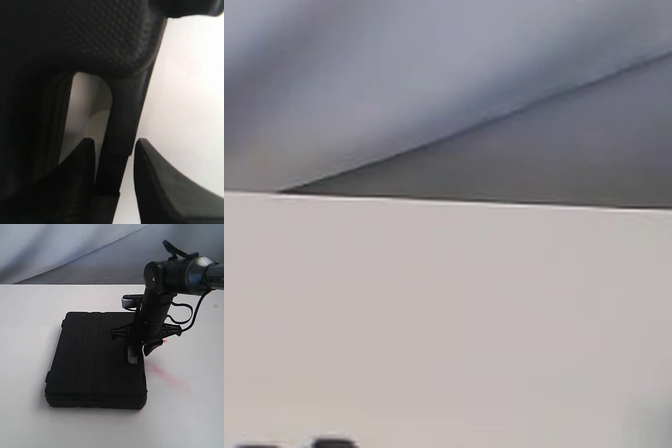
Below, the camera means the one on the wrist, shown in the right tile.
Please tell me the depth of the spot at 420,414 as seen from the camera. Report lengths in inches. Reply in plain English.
Looking through the camera, the spot at 420,414 is about 19.4 inches away.
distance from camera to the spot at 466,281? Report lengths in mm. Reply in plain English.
The camera is separated from the spot at 466,281 by 611 millimeters.
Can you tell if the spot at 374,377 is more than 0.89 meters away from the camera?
nope
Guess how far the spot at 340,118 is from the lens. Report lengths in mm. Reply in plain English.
The spot at 340,118 lies at roughly 949 millimeters from the camera.
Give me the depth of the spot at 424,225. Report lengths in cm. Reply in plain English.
The spot at 424,225 sits 67.5 centimeters from the camera.
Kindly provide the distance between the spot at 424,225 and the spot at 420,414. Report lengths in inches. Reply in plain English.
The 3D distance between the spot at 424,225 and the spot at 420,414 comes to 7.9 inches.
